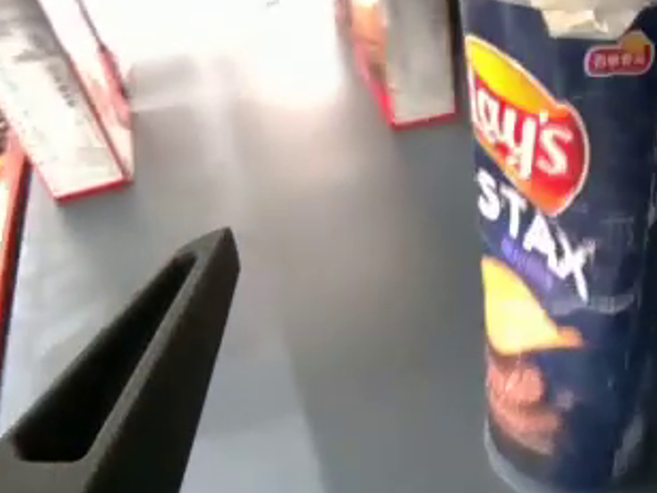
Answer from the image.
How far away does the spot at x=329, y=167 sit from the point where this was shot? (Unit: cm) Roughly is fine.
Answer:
45 cm.
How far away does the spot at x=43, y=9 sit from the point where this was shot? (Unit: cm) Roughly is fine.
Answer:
40 cm.
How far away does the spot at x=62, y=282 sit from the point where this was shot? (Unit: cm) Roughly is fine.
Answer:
41 cm.
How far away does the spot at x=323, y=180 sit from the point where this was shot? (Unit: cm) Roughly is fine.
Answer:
44 cm.
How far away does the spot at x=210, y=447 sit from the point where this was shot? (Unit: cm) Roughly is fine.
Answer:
32 cm.
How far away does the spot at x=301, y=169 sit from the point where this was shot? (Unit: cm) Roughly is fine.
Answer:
45 cm.
